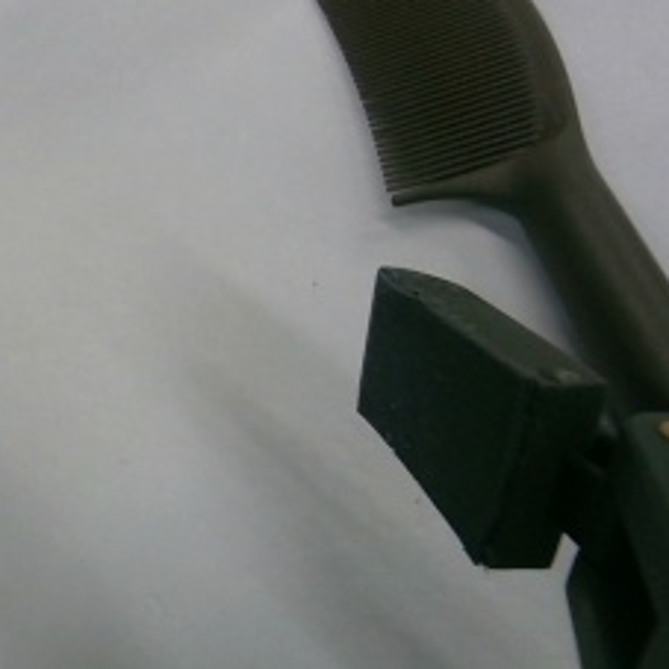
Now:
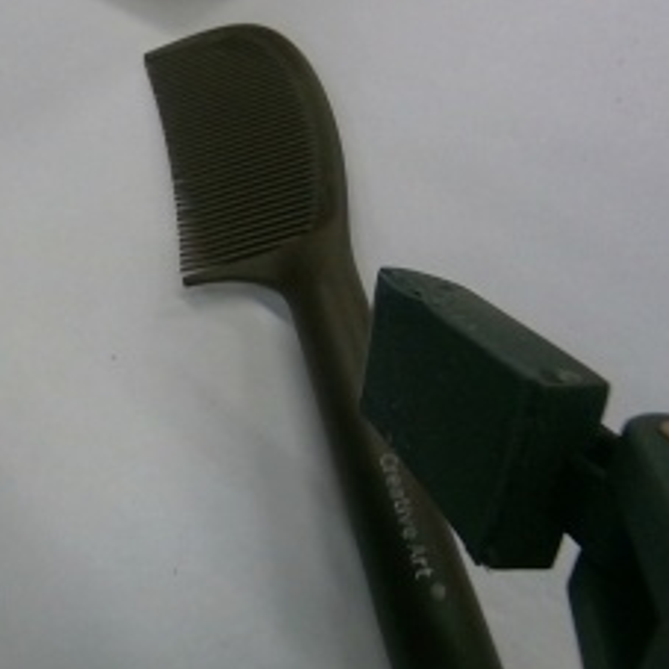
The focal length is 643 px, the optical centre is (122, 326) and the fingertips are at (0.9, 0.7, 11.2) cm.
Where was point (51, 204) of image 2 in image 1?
[221, 130]
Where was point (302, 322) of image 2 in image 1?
[543, 237]
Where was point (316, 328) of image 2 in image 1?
[565, 240]
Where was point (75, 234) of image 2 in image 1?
[253, 159]
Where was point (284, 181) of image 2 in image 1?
[493, 93]
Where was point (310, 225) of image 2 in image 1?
[536, 136]
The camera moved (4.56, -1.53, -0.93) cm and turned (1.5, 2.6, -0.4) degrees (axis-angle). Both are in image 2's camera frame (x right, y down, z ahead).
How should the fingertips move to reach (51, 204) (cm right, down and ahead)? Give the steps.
Match in image 1: (221, 130)
Lens distortion: small
Without the rotation = (221, 130) rotated by (-1.5, -2.6, 0.4) degrees = (192, 150)
Parallax in x = 192 - 51 = 141 px
Pixels from centre = 192 - 122 = 70 px
Depth = (focal length · move right - pixels from centre · move ahead) / parallax = (643 · 4.56 - 70 · (-0.93)) / 141 = (2932.08 - (-65.1)) / 141 = 2997.18 / 141 = 21.3 cm
Right of the camera = (x - centre x) · depth / focal length = (51 - 122) · 21.3 / 643 = -2.4 cm
Down from the camera = (y - centre y) · depth / focal length = (204 - 326) · 21.3 / 643 = -4.0 cm
From the fingertips = (right, down, depth) - fingertips = (-2.4, -4.0, 21.3) - (0.9, 0.7, 11.2) = (-3.3, -4.7, 10.1) cm
Is that point where the fingertips would close? no
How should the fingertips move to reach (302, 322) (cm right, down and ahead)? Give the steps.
Match in image 1: (543, 237)
Lens distortion: small
Without the rotation = (543, 237) rotated by (-1.5, -2.6, 0.4) degrees = (502, 259)
Parallax in x = 502 - 302 = 200 px
Pixels from centre = 502 - 122 = 380 px
Depth = (focal length · move right - pixels from centre · move ahead) / parallax = (643 · 4.56 - 380 · (-0.93)) / 200 = (2932.08 - (-353.4)) / 200 = 3285.48 / 200 = 16.4 cm
Right of the camera = (x - centre x) · depth / focal length = (302 - 122) · 16.4 / 643 = 4.6 cm
Down from the camera = (y - centre y) · depth / focal length = (322 - 326) · 16.4 / 643 = -0.1 cm
From the fingertips = (right, down, depth) - fingertips = (4.6, -0.1, 16.4) - (0.9, 0.7, 11.2) = (3.7, -0.8, 5.2) cm
Is that point where the fingertips would close? no
